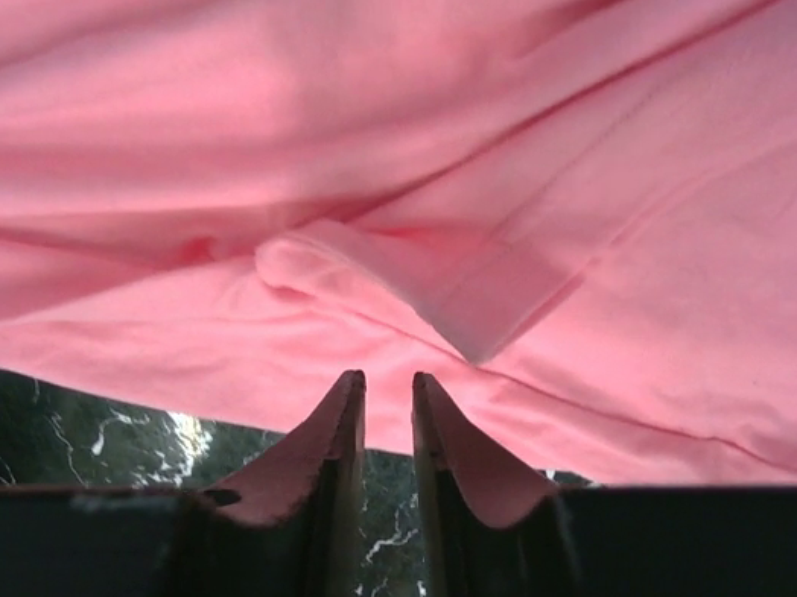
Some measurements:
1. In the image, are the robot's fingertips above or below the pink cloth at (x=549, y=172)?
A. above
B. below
B.
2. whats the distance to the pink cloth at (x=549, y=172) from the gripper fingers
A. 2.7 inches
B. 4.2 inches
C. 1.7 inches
A.
